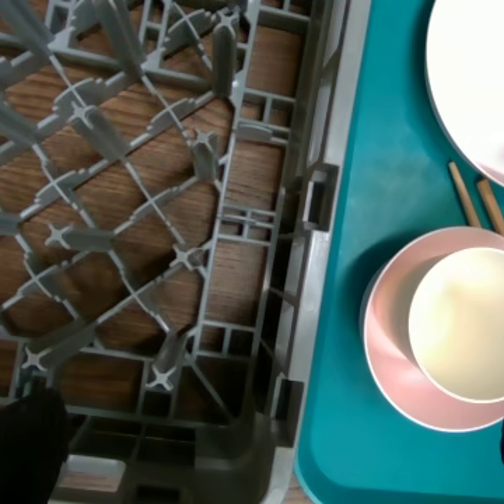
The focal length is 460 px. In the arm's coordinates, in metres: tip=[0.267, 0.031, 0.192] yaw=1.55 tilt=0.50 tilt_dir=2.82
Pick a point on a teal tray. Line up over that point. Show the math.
Teal tray: at (374, 459)
Spot straight below the gripper: (237, 312)
Error right in the picture ≈ 0.092 m
Error up in the picture ≈ -0.100 m
Picture right, in the arm's axes = (cos(yaw), sin(yaw)) = (cos(1.55), sin(1.55)) = (0.021, 1.000)
Picture up, in the arm's axes = (-sin(yaw), cos(yaw)) = (-1.000, 0.021)
Move = error right · picture right + error up · picture up = 0.092 · (0.021, 1.000) + (-0.100) · (-1.000, 0.021) = (0.102, 0.090) m
Goal = tip + move = (0.267, 0.031) + (0.102, 0.090) = (0.369, 0.121) m
Distance to move = √(0.102² + 0.090²) = 0.136 m
Already lined up (within 0.02 m)? 0.136 ≥ 0.02, so no
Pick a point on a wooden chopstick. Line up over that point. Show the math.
Wooden chopstick: at (483, 184)
Spot straight below the gripper: (237, 312)
Error right in the picture ≈ 0.167 m
Error up in the picture ≈ 0.086 m
Picture right, in the arm's axes = (cos(yaw), sin(yaw)) = (cos(1.55), sin(1.55)) = (0.021, 1.000)
Picture up, in the arm's axes = (-sin(yaw), cos(yaw)) = (-1.000, 0.021)
Move = error right · picture right + error up · picture up = 0.167 · (0.021, 1.000) + 0.086 · (-1.000, 0.021) = (-0.082, 0.169) m
Goal = tip + move = (0.267, 0.031) + (-0.082, 0.169) = (0.185, 0.200) m
Distance to move = √((-0.082)² + 0.169²) = 0.188 m
Already lined up (within 0.02 m)? 0.188 ≥ 0.02, so no
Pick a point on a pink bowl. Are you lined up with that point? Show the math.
Pink bowl: at (423, 403)
Spot straight below the gripper: (237, 312)
Error right in the picture ≈ 0.112 m
Error up in the picture ≈ -0.055 m
Picture right, in the arm's axes = (cos(yaw), sin(yaw)) = (cos(1.55), sin(1.55)) = (0.021, 1.000)
Picture up, in the arm's axes = (-sin(yaw), cos(yaw)) = (-1.000, 0.021)
Move = error right · picture right + error up · picture up = 0.112 · (0.021, 1.000) + (-0.055) · (-1.000, 0.021) = (0.057, 0.111) m
Goal = tip + move = (0.267, 0.031) + (0.057, 0.111) = (0.324, 0.142) m
Distance to move = √(0.057² + 0.111²) = 0.125 m
Lined up (within 0.02 m)? 0.125 ≥ 0.02, so no
